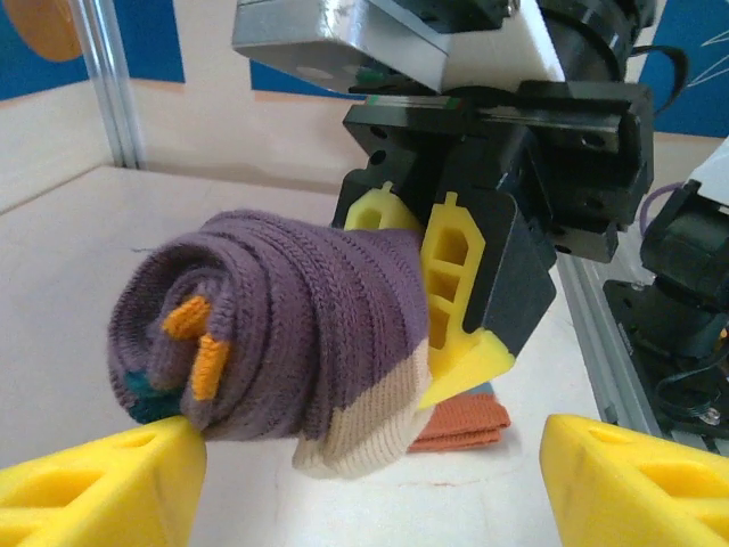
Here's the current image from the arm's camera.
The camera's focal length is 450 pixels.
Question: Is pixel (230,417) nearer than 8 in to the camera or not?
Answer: Yep

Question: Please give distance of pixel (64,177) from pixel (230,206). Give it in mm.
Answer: 276 mm

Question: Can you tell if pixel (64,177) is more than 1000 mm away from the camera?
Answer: Nope

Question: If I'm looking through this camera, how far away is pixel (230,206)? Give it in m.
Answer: 0.624 m

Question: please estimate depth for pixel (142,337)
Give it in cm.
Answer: 9.1 cm

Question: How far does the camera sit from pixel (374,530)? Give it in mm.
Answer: 268 mm

